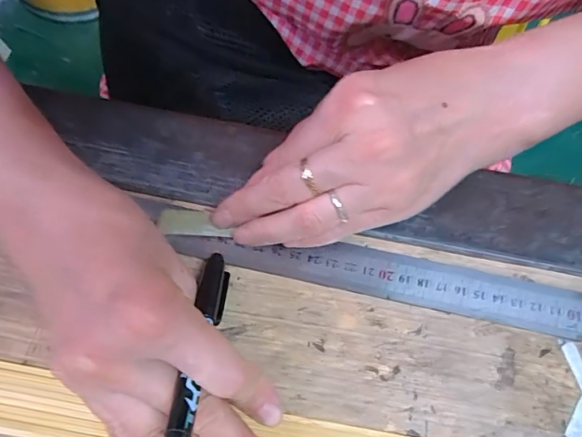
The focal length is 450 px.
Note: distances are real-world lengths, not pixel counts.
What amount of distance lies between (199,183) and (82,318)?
11.5 centimetres

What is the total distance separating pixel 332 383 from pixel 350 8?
0.192 metres

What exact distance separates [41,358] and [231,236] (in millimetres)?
110

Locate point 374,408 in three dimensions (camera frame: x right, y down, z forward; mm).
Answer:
(40, 91, 203)

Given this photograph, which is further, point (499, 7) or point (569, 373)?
point (499, 7)

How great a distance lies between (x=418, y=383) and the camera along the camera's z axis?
0.211 metres

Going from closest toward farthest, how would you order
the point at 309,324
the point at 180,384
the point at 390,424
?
the point at 180,384 → the point at 390,424 → the point at 309,324

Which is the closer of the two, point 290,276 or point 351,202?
point 351,202

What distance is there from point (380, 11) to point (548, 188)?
0.452 feet

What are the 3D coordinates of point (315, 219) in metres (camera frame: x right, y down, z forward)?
(0.012, 0.002, 0.210)

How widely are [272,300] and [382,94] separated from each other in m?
0.111

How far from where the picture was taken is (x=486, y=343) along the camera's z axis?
22.4 cm

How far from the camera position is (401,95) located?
0.661 feet

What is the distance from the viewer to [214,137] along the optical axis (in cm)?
27.2

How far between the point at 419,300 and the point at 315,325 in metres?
0.058

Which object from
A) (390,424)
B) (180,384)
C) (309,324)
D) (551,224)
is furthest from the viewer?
(551,224)

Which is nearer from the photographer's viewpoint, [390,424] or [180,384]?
[180,384]

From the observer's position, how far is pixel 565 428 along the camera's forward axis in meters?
0.204

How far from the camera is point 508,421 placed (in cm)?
20.4

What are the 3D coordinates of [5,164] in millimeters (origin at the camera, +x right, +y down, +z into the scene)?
(-124, -22, 200)

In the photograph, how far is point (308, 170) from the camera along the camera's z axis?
20.7 centimetres

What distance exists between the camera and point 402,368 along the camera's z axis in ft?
0.705

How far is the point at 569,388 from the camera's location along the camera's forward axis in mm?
214
